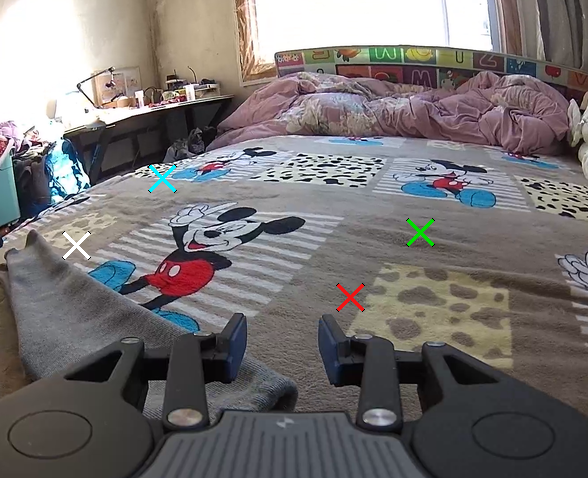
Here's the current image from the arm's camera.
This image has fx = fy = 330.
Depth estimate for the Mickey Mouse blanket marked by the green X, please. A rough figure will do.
roughly 16 inches
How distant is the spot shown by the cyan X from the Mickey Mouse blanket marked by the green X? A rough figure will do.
roughly 27 inches
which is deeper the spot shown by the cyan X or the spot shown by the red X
the spot shown by the cyan X
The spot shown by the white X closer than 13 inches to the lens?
no
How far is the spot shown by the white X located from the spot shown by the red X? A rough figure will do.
roughly 17 inches
